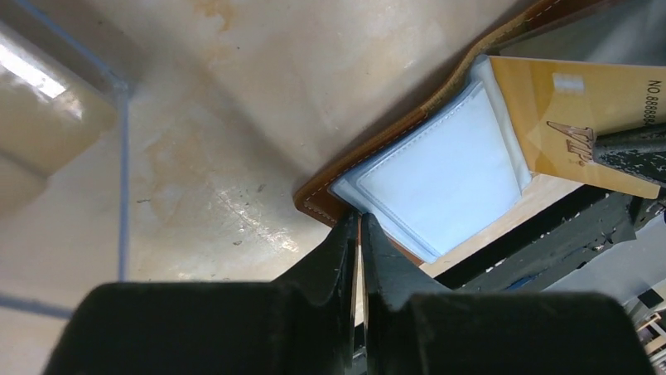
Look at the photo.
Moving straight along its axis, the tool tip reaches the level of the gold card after 1.5 cm.
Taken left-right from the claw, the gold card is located 7.3 cm to the right.
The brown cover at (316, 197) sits 2.4 cm from the gripper's fingertips.
